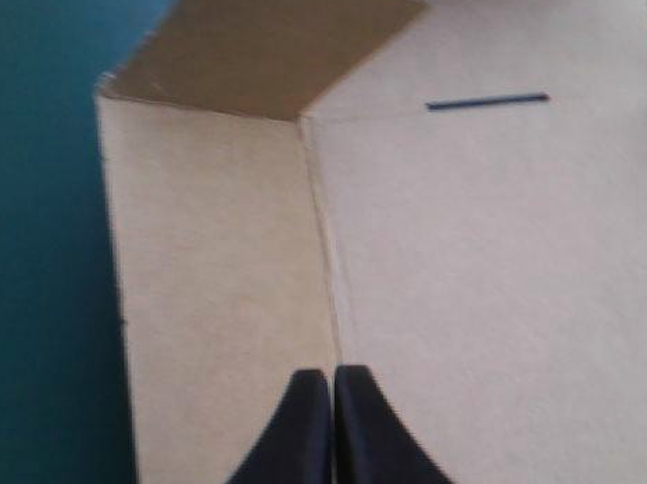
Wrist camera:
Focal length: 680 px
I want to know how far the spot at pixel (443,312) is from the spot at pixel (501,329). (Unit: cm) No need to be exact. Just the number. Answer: 3
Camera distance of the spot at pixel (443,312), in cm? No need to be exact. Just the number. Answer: 32
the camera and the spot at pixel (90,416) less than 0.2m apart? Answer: no
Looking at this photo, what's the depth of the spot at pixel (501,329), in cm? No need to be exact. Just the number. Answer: 32
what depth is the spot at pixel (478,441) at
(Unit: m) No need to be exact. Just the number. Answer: 0.31
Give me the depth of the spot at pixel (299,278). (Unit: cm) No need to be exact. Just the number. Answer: 31
